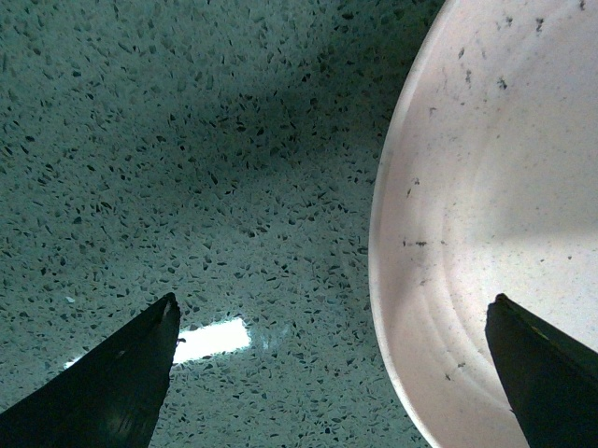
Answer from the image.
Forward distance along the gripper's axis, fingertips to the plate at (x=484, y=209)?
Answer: 3.2 cm.
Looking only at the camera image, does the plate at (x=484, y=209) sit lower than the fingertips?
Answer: No.
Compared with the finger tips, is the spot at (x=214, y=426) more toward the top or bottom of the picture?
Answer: Bottom.
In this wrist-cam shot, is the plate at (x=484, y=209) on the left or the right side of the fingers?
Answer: Right.
